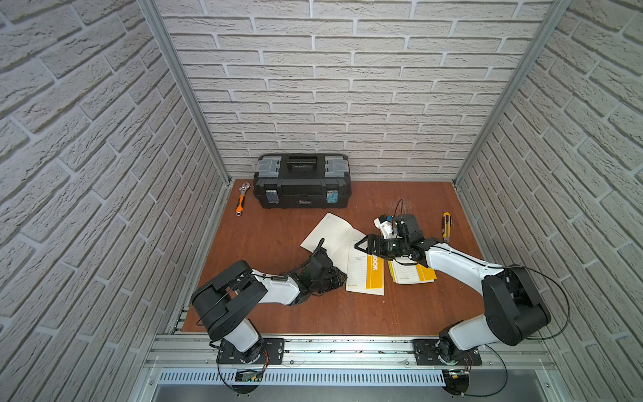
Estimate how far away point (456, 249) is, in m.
0.60
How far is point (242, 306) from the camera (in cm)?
45.3
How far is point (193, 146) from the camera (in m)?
0.97
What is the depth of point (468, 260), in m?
0.55
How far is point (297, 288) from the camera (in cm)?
64.3
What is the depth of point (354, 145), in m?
1.11
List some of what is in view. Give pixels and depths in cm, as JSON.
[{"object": "black plastic toolbox", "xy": [281, 180], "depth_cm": 98.0}, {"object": "yellow black utility knife", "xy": [446, 216], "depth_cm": 107.4}, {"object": "orange handled adjustable wrench", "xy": [240, 205], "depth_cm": 110.9}]
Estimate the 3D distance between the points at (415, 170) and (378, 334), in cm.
79.0
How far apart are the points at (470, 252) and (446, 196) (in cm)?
30.1
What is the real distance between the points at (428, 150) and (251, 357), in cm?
105.7
